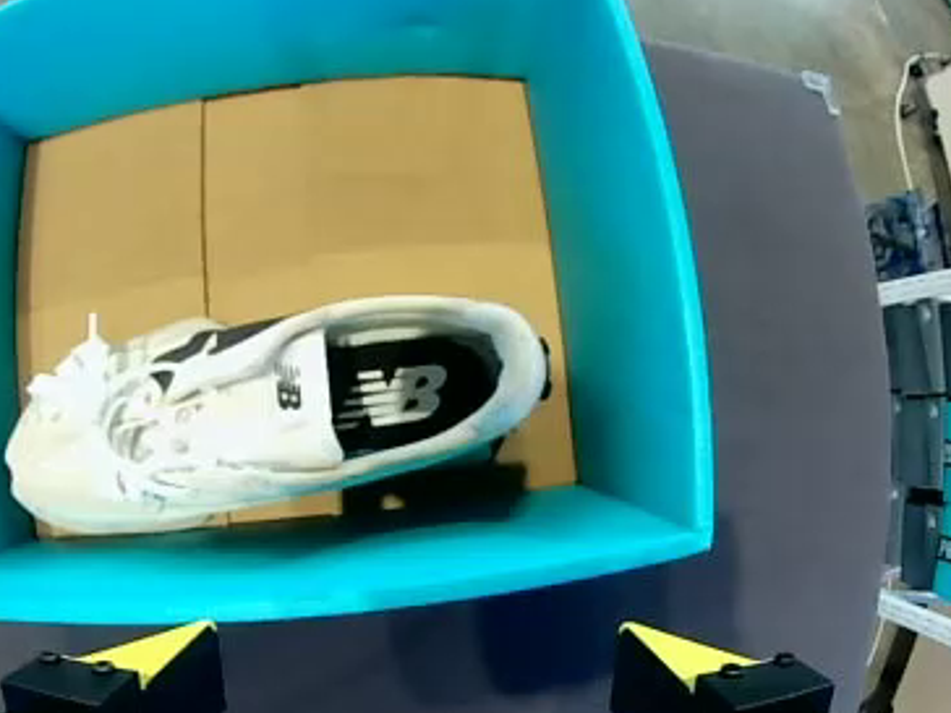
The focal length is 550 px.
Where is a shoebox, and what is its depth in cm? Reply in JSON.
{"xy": [223, 24], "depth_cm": 22.7}
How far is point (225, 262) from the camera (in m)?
0.30
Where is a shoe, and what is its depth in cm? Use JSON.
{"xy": [171, 429], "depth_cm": 21.7}
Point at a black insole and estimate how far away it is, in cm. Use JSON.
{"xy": [403, 390], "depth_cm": 26.7}
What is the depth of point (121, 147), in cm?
29.0
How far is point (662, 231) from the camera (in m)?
0.19
